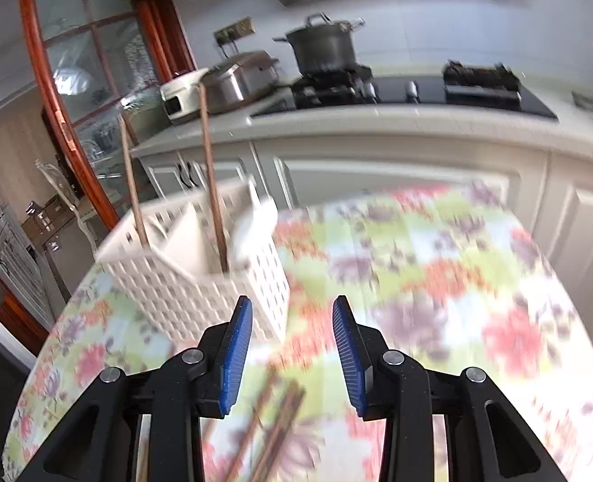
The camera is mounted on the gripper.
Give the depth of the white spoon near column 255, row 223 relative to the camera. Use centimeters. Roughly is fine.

22 centimeters

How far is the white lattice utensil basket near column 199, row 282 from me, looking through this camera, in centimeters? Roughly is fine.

21 centimeters

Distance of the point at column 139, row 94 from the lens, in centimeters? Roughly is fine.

122 centimeters

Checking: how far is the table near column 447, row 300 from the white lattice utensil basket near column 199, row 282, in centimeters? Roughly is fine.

24 centimeters

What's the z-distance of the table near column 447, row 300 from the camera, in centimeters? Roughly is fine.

26 centimeters

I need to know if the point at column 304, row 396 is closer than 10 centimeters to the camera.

No

